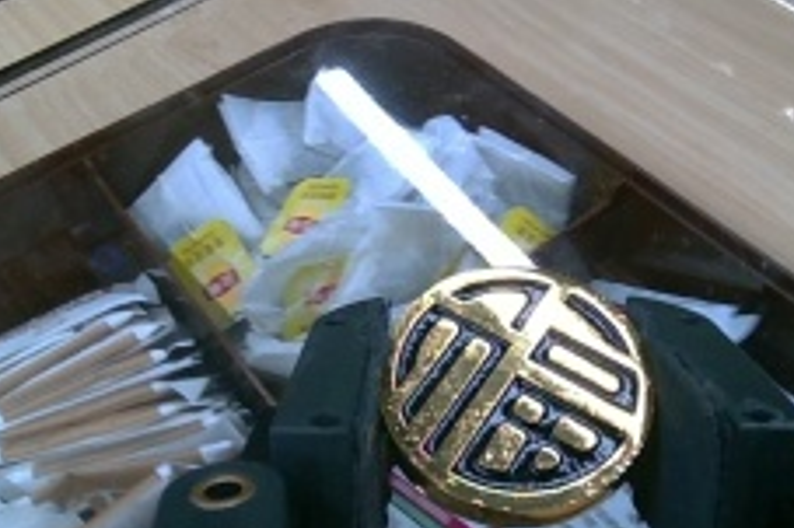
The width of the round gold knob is 3.1 centimetres.
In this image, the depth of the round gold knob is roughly 9.0 centimetres.
